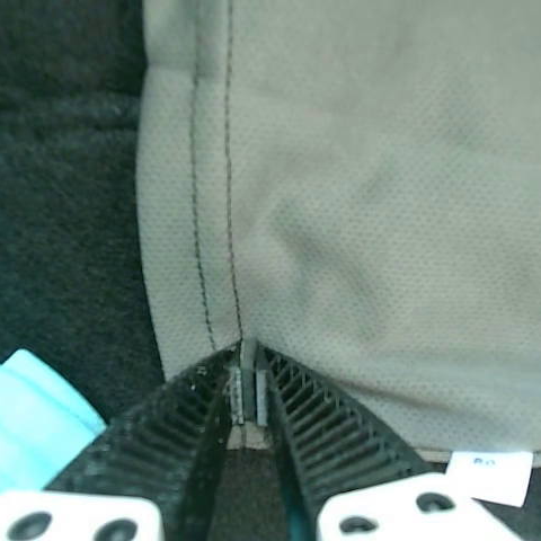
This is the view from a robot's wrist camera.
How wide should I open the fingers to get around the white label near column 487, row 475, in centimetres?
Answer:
1.4 cm
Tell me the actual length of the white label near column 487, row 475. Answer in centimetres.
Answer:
2.4 cm
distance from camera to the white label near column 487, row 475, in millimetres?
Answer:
154 mm
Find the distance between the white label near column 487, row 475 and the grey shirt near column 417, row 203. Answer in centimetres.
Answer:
8.4 cm
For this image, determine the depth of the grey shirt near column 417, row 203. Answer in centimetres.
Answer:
14.3 cm
